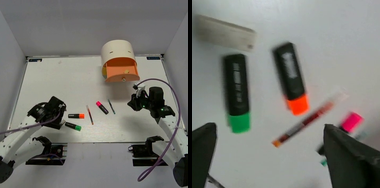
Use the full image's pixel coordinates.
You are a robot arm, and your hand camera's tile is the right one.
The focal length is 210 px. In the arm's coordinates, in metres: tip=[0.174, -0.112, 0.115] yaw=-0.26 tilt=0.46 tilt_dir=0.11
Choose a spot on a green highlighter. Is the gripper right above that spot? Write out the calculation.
Green highlighter: at (237, 93)
Going straight down, the gripper lands at: (234, 65)
Error right in the image ≈ -0.002 m
Error up in the image ≈ -0.034 m
Image right, in the arm's axes = (cos(yaw), sin(yaw)) = (cos(-0.26), sin(-0.26)) = (0.966, -0.257)
Image up, in the arm's axes = (-sin(yaw), cos(yaw)) = (0.257, 0.966)
Move = error right * image right + error up * image up = -0.002 * (0.966, -0.257) + (-0.034) * (0.257, 0.966) = (-0.011, -0.032) m
Goal = tip + move = (0.174, -0.112) + (-0.011, -0.032) = (0.163, -0.144) m
Distance to move = sqrt((-0.011)^2 + (-0.032)^2) = 0.034 m
Lined up (within 0.02 m)? 0.034 >= 0.02, so no
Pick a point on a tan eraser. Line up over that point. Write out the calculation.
Tan eraser: at (226, 32)
Going straight down, the gripper lands at: (234, 65)
Error right in the image ≈ -0.002 m
Error up in the image ≈ 0.035 m
Image right, in the arm's axes = (cos(yaw), sin(yaw)) = (cos(-0.26), sin(-0.26)) = (0.966, -0.257)
Image up, in the arm's axes = (-sin(yaw), cos(yaw)) = (0.257, 0.966)
Move = error right * image right + error up * image up = -0.002 * (0.966, -0.257) + 0.035 * (0.257, 0.966) = (0.007, 0.034) m
Goal = tip + move = (0.174, -0.112) + (0.007, 0.034) = (0.181, -0.078) m
Distance to move = sqrt(0.007^2 + 0.034^2) = 0.035 m
Lined up before the move (within 0.02 m)? 0.035 >= 0.02, so no
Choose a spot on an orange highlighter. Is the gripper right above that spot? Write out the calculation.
Orange highlighter: at (291, 78)
Going straight down, the gripper lands at: (234, 65)
Error right in the image ≈ 0.064 m
Error up in the image ≈ -0.031 m
Image right, in the arm's axes = (cos(yaw), sin(yaw)) = (cos(-0.26), sin(-0.26)) = (0.966, -0.257)
Image up, in the arm's axes = (-sin(yaw), cos(yaw)) = (0.257, 0.966)
Move = error right * image right + error up * image up = 0.064 * (0.966, -0.257) + (-0.031) * (0.257, 0.966) = (0.054, -0.046) m
Goal = tip + move = (0.174, -0.112) + (0.054, -0.046) = (0.228, -0.158) m
Distance to move = sqrt(0.054^2 + (-0.046)^2) = 0.071 m
Lined up (within 0.02 m)? 0.071 >= 0.02, so no
